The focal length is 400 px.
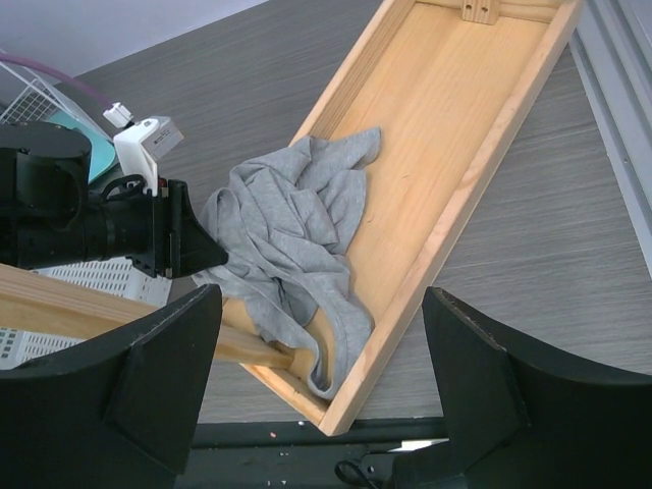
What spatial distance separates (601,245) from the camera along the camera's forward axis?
40.8cm

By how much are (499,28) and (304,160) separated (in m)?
0.32

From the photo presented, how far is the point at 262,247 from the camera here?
45.5 cm

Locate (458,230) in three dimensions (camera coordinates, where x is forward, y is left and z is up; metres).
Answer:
(0.448, -0.148, 0.015)

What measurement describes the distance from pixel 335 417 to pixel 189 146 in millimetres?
497

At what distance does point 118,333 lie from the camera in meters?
0.10

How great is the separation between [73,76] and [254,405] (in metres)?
0.84

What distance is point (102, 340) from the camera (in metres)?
0.09

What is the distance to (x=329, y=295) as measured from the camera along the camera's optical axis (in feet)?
1.45

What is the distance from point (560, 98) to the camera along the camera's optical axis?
473mm

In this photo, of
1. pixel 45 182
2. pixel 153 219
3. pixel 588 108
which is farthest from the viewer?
pixel 588 108

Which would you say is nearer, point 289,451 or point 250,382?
point 289,451

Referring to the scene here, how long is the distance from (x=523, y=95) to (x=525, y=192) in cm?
10.6

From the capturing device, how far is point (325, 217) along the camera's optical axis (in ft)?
1.55

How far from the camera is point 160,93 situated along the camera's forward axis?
74.7 centimetres

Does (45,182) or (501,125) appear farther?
(501,125)

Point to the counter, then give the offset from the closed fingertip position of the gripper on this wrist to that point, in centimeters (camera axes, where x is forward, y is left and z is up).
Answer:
[571,256], offset (26.5, -25.8, 0.5)

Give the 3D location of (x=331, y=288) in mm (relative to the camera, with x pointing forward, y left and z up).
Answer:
(442, -4, -50)
